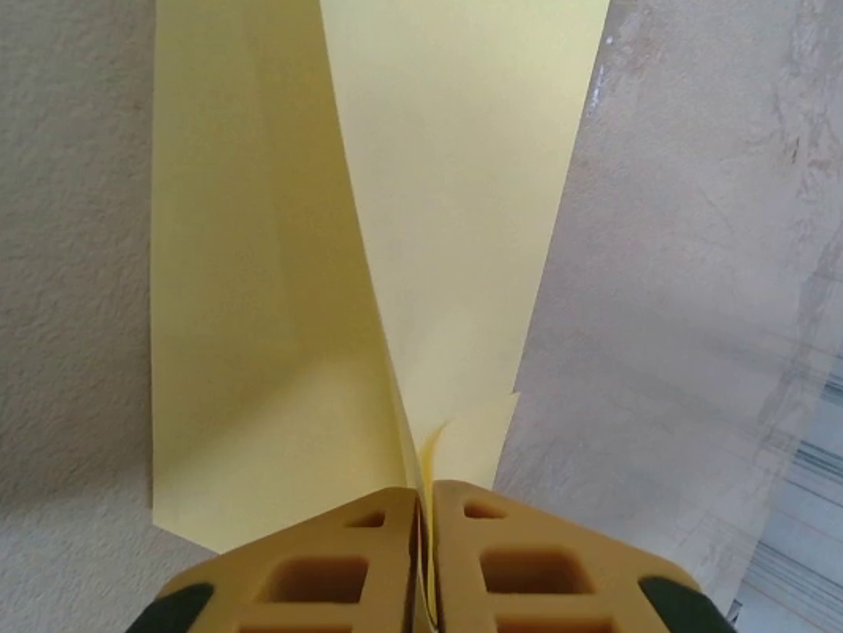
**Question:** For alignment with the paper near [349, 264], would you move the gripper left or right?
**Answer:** Left

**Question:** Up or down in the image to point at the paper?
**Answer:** Up

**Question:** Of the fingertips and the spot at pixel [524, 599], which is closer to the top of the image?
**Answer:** The fingertips

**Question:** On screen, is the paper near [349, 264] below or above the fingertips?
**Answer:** Above

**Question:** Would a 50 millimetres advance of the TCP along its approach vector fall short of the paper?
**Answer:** No

